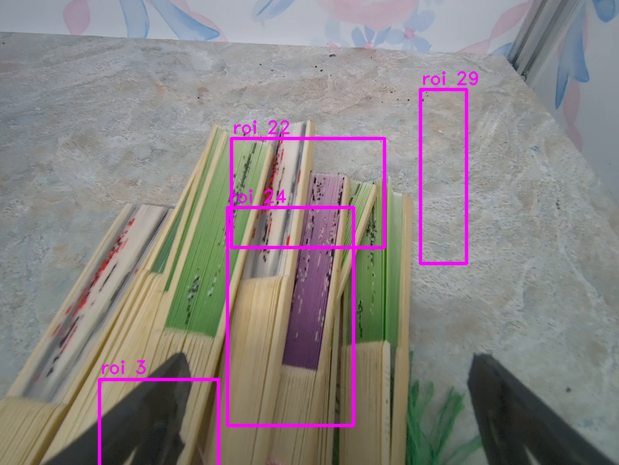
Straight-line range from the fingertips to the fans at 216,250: 3.5 inches.
